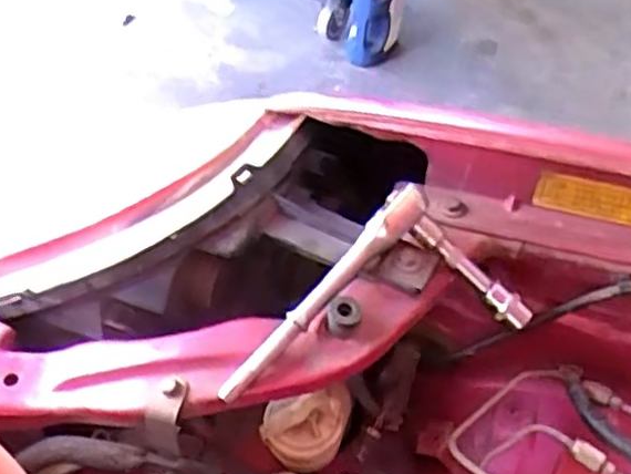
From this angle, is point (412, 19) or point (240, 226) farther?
point (412, 19)

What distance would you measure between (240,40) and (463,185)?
1.93 meters

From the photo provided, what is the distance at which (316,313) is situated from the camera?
44.4cm

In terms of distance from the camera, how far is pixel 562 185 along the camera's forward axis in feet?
1.58

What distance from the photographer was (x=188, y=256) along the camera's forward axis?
476mm

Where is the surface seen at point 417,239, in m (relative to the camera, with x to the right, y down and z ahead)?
(0.064, 0.002, 0.469)

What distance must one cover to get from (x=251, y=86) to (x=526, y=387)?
5.526 ft

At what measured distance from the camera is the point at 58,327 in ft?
1.68

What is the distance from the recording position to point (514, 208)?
1.658 feet

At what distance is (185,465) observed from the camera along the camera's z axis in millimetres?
458

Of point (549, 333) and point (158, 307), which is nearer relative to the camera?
point (158, 307)

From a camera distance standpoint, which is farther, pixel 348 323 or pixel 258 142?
pixel 258 142

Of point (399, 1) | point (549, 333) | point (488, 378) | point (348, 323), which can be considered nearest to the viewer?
point (348, 323)

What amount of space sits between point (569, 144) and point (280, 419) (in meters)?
0.25

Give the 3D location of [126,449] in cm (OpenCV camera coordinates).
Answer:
(-11.7, 13.1, 45.7)

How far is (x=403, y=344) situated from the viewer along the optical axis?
0.60 meters

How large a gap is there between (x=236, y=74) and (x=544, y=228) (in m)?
1.75

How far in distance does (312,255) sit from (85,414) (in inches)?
6.74

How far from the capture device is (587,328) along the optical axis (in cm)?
52.2

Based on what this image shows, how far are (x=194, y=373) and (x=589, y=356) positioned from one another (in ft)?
0.95

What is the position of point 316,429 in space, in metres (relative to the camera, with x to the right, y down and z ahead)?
(0.000, 0.124, 0.476)

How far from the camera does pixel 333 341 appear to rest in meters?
0.44

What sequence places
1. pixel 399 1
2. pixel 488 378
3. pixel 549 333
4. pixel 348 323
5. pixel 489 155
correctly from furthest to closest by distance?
pixel 399 1 → pixel 488 378 → pixel 549 333 → pixel 489 155 → pixel 348 323
